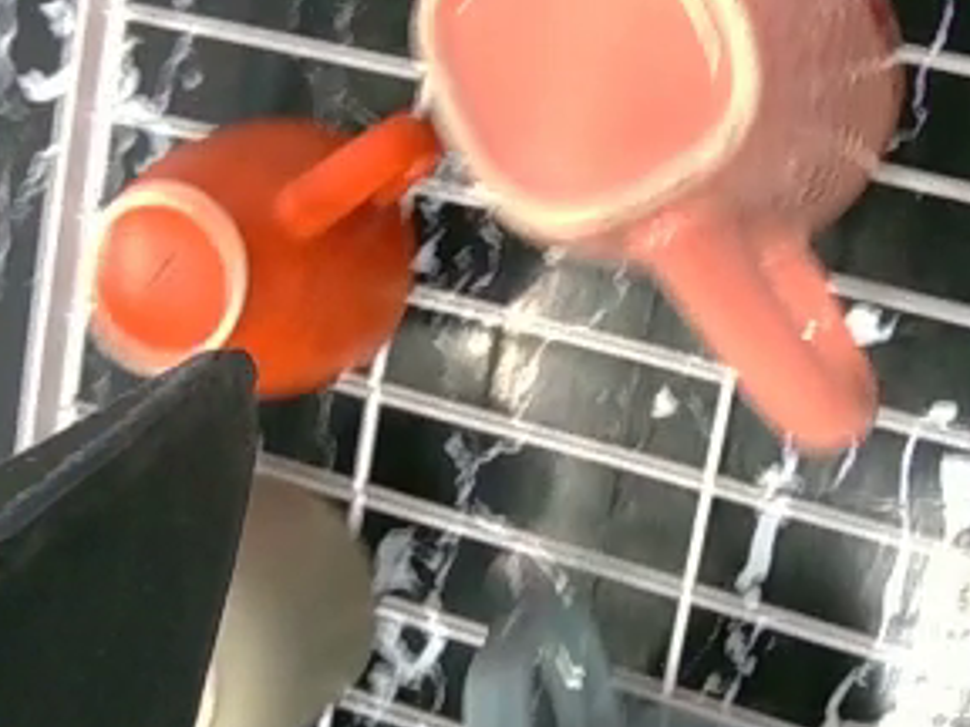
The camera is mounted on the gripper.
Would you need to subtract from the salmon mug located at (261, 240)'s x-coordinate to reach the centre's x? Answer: no
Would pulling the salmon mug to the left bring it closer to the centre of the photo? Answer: no
